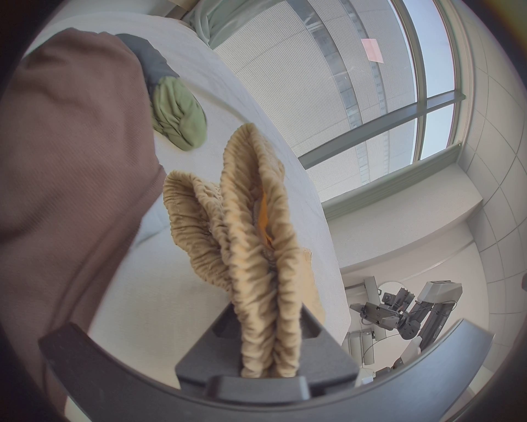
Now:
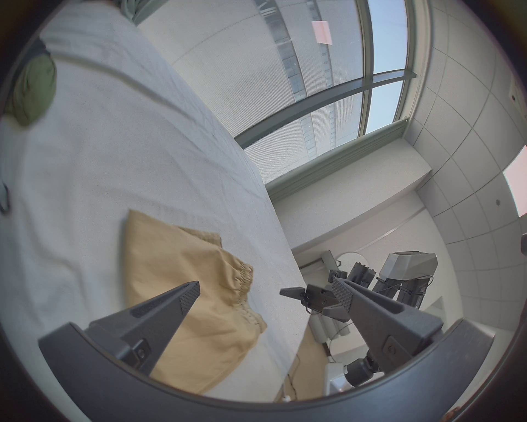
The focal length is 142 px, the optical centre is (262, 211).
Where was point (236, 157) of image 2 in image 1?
[304, 180]
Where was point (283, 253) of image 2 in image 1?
[336, 271]
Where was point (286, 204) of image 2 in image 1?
[335, 226]
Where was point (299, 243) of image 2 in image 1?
[346, 265]
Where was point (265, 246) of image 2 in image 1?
[327, 263]
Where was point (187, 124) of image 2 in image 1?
[276, 155]
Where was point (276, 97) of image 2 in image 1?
[336, 124]
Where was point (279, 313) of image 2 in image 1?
[333, 319]
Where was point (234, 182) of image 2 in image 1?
[306, 205]
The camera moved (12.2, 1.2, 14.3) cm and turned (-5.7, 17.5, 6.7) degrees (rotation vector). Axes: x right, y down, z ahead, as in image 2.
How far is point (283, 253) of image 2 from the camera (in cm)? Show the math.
In image 1: (336, 271)
Lens distortion: too large to triangulate
Depth by eye ≈ 86.4 cm
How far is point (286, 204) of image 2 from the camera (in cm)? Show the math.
In image 1: (335, 226)
Lens distortion: too large to triangulate
Depth by eye ≈ 216.3 cm
